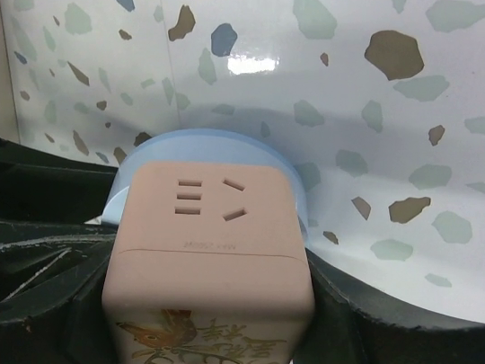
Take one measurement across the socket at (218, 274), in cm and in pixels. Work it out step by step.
Real size ~ 5.4 cm
Edges: (108, 270), (310, 278)
Size in the image = sqrt((310 - 108)**2 + (278 - 270)**2) = 202 px
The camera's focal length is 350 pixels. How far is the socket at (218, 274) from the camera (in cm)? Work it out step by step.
Distance from the camera = focal length * real size / size in the image = 350 * 5.4 / 202 = 9.4 cm
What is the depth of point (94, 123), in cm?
24.0
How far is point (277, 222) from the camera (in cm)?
10.7
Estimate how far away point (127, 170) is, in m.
0.154
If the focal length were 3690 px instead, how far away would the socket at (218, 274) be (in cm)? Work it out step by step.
Distance from the camera = focal length * real size / size in the image = 3690 * 5.4 / 202 = 98.6 cm
